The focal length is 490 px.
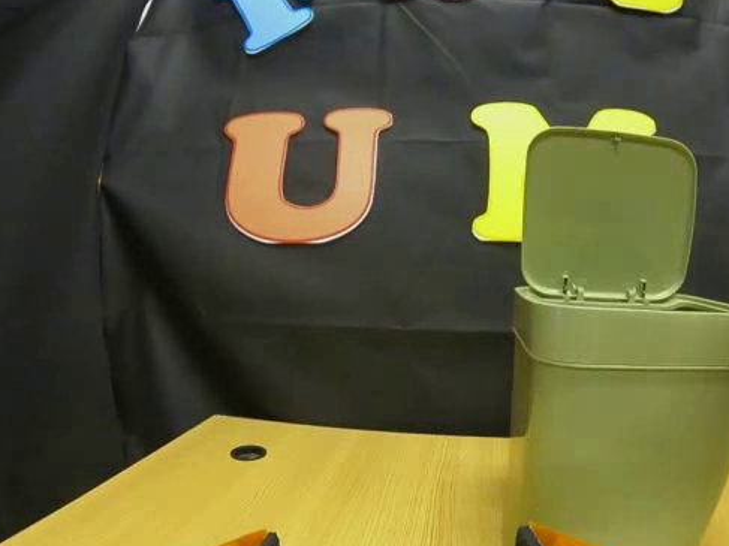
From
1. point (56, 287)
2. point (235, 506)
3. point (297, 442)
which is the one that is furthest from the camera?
point (56, 287)

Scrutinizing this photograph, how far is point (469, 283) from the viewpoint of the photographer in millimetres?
757

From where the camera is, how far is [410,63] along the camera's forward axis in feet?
2.681

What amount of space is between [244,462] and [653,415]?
486 millimetres

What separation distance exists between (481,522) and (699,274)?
581 millimetres

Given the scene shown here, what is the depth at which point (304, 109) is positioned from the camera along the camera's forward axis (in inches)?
32.54

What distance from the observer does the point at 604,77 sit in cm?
73.2

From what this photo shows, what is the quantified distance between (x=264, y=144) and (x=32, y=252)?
0.471 metres

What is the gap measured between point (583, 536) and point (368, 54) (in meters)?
0.899

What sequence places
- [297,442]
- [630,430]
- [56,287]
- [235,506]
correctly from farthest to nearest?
1. [56,287]
2. [297,442]
3. [235,506]
4. [630,430]

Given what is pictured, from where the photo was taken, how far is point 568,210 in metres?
0.451

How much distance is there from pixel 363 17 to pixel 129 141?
0.528 meters

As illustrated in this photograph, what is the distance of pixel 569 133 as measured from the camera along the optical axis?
444mm

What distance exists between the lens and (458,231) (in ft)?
2.530

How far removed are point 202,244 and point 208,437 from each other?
375 mm

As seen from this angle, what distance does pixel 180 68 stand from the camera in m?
0.859

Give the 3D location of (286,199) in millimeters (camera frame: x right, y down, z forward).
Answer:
(-134, -145, 811)

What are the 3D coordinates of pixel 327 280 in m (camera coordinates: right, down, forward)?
(-0.062, 0.013, 0.791)

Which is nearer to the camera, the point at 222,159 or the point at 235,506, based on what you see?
the point at 235,506

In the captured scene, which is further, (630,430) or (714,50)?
(714,50)

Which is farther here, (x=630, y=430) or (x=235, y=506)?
(x=235, y=506)

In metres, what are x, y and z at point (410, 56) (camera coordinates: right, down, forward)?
(0.075, -0.469, 0.819)

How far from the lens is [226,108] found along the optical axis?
2.758 feet
